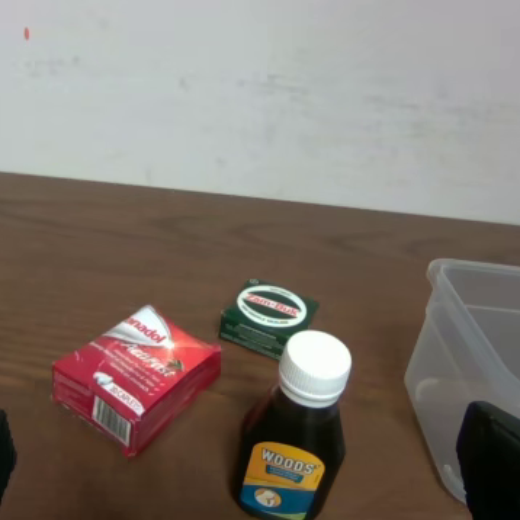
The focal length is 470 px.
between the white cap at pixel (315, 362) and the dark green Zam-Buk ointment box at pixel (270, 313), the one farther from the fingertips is the dark green Zam-Buk ointment box.
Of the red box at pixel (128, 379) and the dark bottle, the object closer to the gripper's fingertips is the dark bottle.
